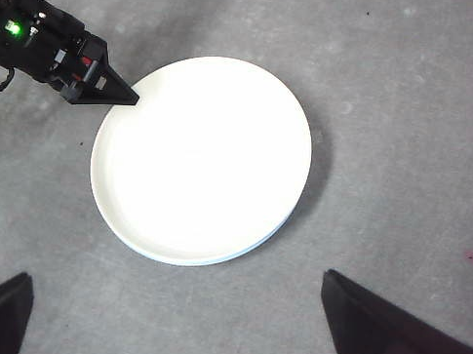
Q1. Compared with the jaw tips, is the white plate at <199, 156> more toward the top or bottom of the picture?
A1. top

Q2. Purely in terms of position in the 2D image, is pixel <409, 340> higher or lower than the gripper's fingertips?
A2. lower

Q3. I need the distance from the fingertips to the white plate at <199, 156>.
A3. 317 mm

